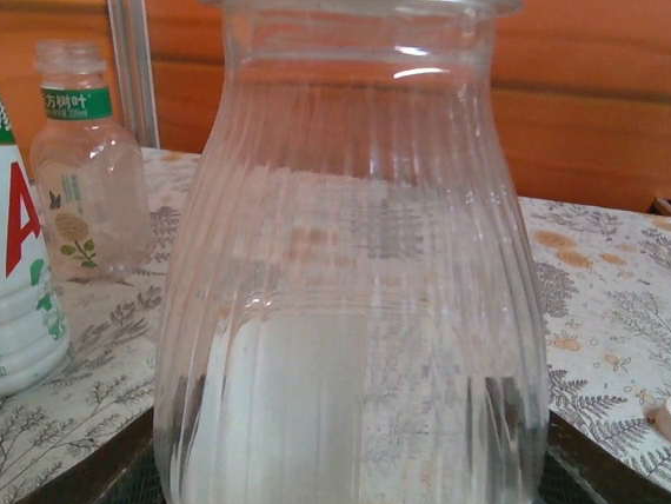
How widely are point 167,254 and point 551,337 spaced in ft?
0.973

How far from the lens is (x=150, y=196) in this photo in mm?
496

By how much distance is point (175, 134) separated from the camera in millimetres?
699

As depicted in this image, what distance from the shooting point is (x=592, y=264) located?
1.325ft

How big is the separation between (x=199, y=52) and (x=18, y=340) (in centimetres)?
52.4

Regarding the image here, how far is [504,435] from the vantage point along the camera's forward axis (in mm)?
66

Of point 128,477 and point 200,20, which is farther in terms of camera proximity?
point 200,20

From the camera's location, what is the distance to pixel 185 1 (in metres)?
0.612

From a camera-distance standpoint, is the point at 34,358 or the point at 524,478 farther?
the point at 34,358

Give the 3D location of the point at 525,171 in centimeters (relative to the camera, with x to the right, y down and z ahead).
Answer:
(24.6, -10.5, 59.0)

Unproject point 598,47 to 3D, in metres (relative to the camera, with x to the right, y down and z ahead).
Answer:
(0.303, -0.235, 0.516)

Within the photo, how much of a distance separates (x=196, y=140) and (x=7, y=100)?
242mm

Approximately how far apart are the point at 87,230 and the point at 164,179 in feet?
0.798

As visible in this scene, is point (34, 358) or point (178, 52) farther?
point (178, 52)

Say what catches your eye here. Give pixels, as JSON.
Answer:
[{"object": "clear ribbed bottle", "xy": [351, 256]}, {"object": "small clear uncapped bottle", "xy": [81, 161]}]

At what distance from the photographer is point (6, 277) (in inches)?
8.34

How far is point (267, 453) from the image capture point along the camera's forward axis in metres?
0.063

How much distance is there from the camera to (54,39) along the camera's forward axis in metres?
0.551
